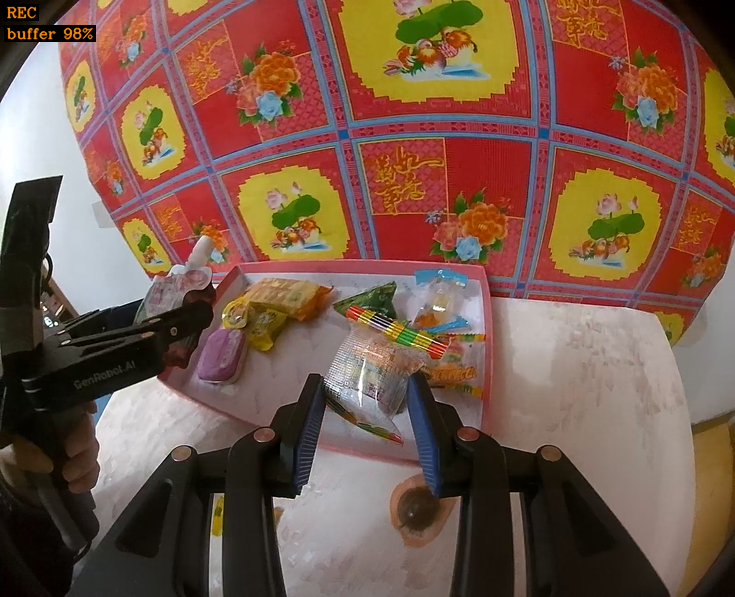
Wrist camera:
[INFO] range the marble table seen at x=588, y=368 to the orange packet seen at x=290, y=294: 280 mm
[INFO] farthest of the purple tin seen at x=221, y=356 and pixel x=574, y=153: The purple tin seen at x=221, y=356
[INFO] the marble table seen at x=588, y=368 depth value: 176 mm
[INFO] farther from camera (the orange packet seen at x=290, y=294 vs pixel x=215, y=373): The orange packet seen at x=290, y=294
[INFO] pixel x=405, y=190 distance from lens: 212 mm
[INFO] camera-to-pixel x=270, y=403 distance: 214 mm
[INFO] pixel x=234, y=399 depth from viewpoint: 221 mm
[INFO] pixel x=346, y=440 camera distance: 184 mm
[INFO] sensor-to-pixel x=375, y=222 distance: 242 mm
